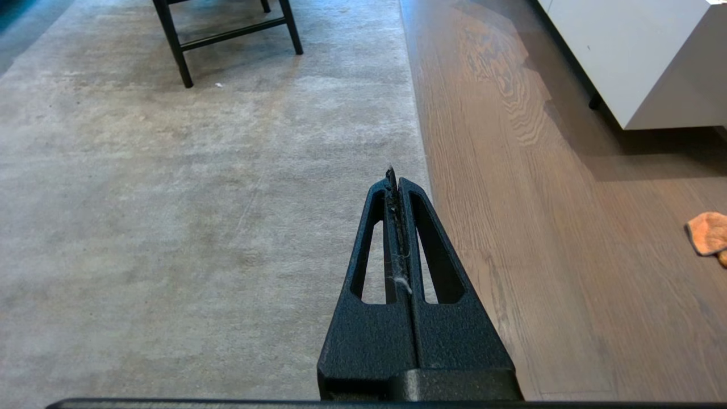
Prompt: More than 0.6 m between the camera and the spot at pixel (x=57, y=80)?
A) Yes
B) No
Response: A) Yes

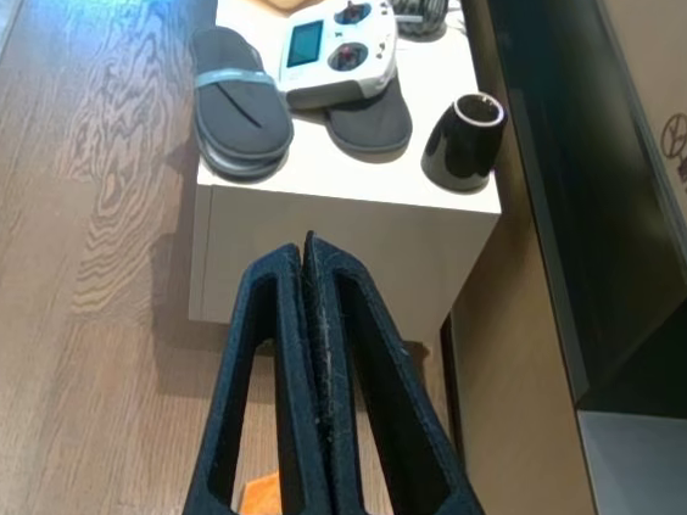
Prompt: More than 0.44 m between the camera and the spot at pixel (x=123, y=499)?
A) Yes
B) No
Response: A) Yes

